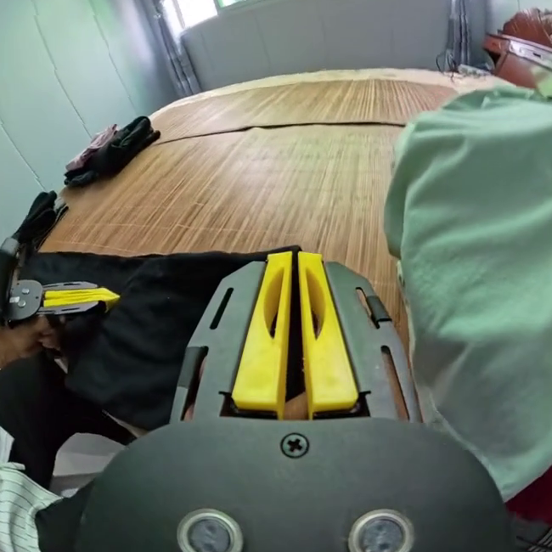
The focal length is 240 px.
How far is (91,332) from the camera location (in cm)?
36.6

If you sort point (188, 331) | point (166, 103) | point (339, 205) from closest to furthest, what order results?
point (188, 331) < point (339, 205) < point (166, 103)

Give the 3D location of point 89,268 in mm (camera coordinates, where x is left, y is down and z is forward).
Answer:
(466, -13, 490)

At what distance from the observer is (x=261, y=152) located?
623mm

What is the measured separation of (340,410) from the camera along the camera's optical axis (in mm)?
60

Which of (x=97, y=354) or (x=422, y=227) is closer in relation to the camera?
(x=422, y=227)

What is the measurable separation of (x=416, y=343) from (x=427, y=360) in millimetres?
19

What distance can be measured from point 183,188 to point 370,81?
112.6cm

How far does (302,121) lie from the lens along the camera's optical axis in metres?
0.697

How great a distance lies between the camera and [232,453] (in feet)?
0.149

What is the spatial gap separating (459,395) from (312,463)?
177mm

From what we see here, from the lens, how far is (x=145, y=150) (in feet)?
3.102

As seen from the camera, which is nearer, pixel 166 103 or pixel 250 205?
pixel 250 205

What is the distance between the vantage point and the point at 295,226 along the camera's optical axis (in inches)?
16.46

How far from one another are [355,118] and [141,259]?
2.404ft

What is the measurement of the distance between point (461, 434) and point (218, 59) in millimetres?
3069

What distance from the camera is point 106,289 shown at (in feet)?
1.400

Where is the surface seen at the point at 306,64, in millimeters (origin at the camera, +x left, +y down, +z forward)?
(-245, -2014, 1696)

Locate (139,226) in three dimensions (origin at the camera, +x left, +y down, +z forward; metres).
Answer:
(0.355, -0.124, 0.553)

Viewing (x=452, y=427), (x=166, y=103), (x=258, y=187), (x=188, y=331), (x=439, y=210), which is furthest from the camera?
(x=166, y=103)

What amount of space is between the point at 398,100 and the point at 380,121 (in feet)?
0.947

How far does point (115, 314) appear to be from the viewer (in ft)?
1.232

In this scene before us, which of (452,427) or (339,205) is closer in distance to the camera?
(452,427)
